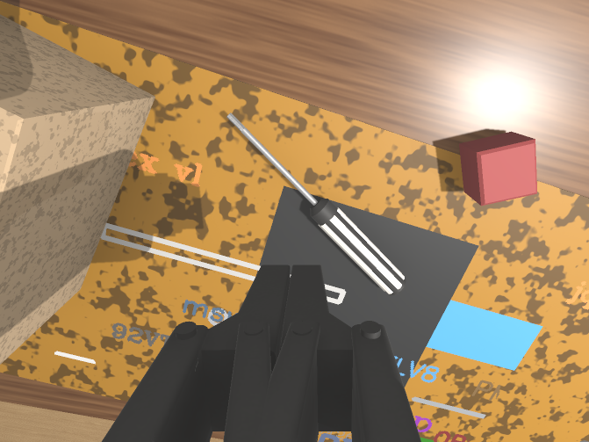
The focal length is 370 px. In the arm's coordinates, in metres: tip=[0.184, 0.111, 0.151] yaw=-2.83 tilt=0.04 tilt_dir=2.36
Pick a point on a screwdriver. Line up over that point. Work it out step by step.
Screwdriver: at (341, 228)
Going straight down, the gripper lands at: (301, 202)
Error right in the picture ~ 0.022 m
Error up in the picture ~ -0.010 m
Picture right, in the arm's axes = (cos(yaw), sin(yaw)) = (cos(-2.83), sin(-2.83)) = (-0.952, -0.307)
Picture up, in the arm's axes = (-sin(yaw), cos(yaw)) = (0.307, -0.952)
Move = error right * picture right + error up * picture up = 0.022 * (-0.952, -0.307) + (-0.010) * (0.307, -0.952) = (-0.024, 0.003) m
New position = tip + move = (0.184, 0.111) + (-0.024, 0.003) = (0.160, 0.114) m
Length of the move = sqrt((-0.024)**2 + 0.003**2) = 0.024 m
Lined up already (within 0.02 m)? 0.024 >= 0.02, so no
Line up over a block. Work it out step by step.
Block: at (499, 168)
Going straight down, the gripper lands at: (301, 202)
Error right in the picture ~ 0.095 m
Error up in the picture ~ 0.024 m
Picture right, in the arm's axes = (cos(yaw), sin(yaw)) = (cos(-2.83), sin(-2.83)) = (-0.952, -0.307)
Picture up, in the arm's axes = (-sin(yaw), cos(yaw)) = (0.307, -0.952)
Move = error right * picture right + error up * picture up = 0.095 * (-0.952, -0.307) + 0.024 * (0.307, -0.952) = (-0.083, -0.052) m
New position = tip + move = (0.184, 0.111) + (-0.083, -0.052) = (0.101, 0.059) m
Length of the move = sqrt((-0.083)**2 + (-0.052)**2) = 0.098 m
Lined up already (within 0.02 m)? 0.098 >= 0.02, so no
